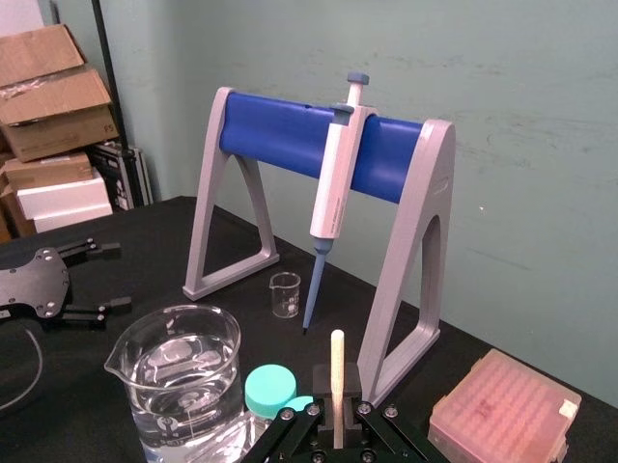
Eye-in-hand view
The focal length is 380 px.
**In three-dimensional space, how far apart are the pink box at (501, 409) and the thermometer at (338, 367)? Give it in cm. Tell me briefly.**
About 24.6 cm, straight-line.

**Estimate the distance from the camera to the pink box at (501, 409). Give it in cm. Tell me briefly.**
About 32.1 cm from the camera.

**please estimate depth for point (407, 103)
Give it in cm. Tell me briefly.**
Around 73.5 cm.

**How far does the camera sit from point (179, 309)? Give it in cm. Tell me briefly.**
I'd say 32.7 cm.

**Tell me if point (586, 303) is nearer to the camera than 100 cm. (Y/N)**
Y

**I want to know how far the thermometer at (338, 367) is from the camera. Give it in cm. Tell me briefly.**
15.1 cm, roughly.

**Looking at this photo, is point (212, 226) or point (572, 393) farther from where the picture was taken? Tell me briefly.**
Point (212, 226), by depth.

